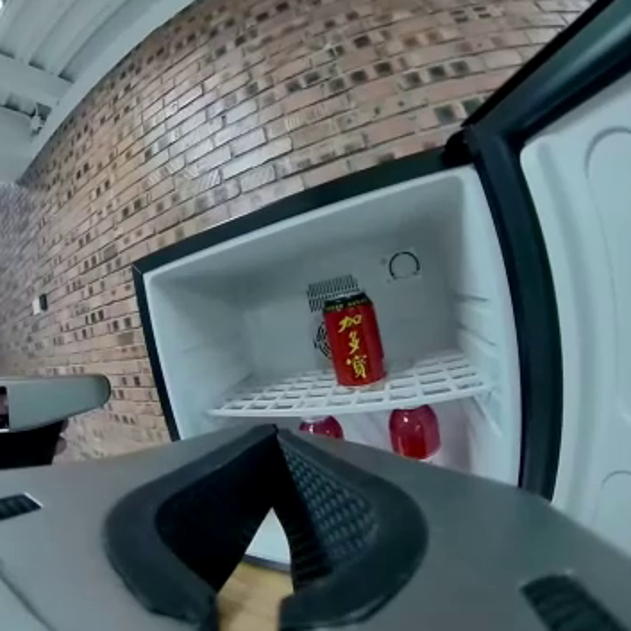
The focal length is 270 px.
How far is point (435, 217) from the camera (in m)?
0.281
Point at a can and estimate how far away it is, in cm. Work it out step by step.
Location: (353, 340)
Opposite edges: (328, 344), (379, 335)
Size in pixels = sqrt((379 - 328)^2 + (344 - 335)^2) = 52 px
Real size ≈ 6.1 cm
Distance from the camera = focal length * real size / size in pixels = 270 * 6.1 / 52 = 31.7 cm
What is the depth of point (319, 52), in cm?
60.1
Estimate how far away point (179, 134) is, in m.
0.799
